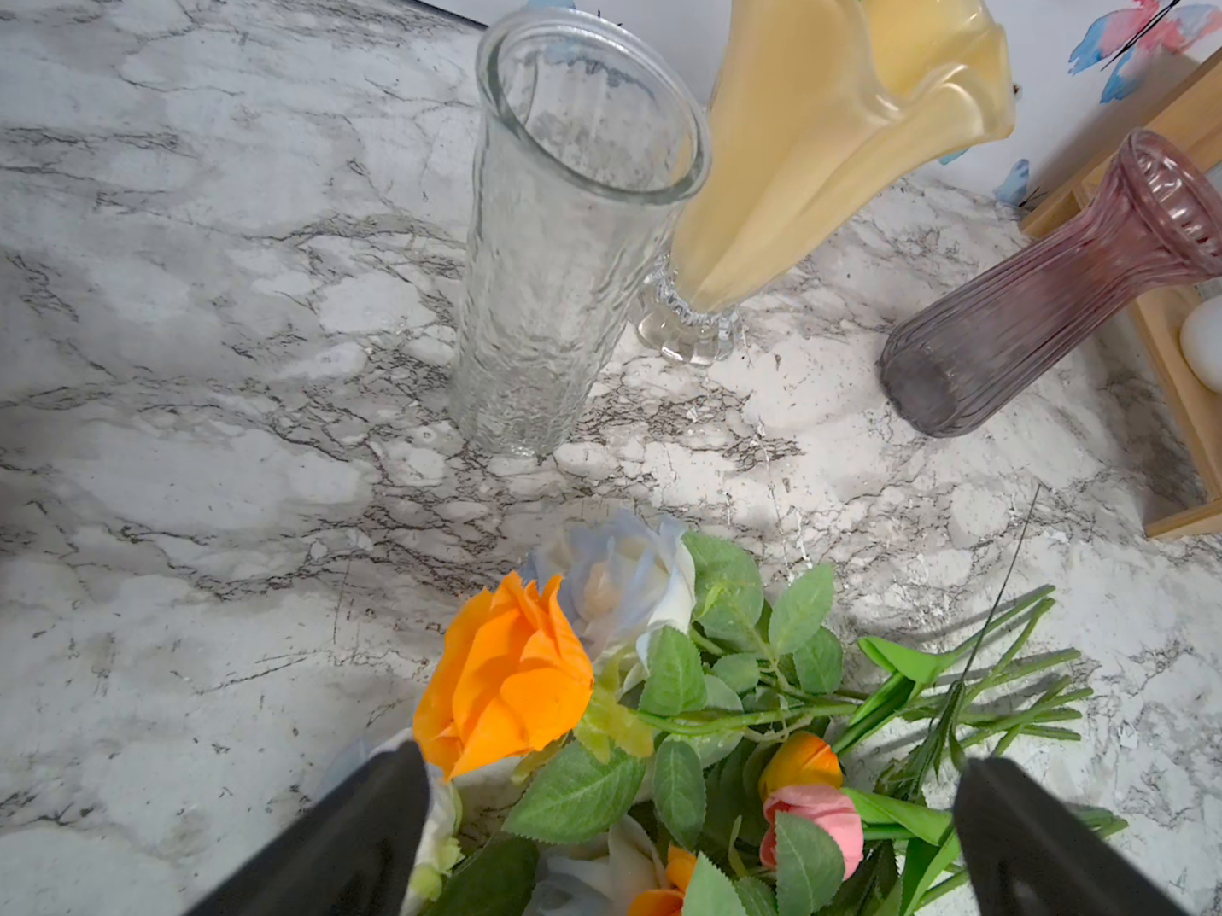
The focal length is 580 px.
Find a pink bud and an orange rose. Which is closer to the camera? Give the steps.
Pink bud: at (809, 811), depth ~ 23.8 cm
Orange rose: at (511, 674), depth ~ 19.0 cm
Comparison: 19.0 < 23.8
Closer to the camera: orange rose
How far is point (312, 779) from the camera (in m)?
0.246
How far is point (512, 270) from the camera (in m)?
0.206
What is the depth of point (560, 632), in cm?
20.2
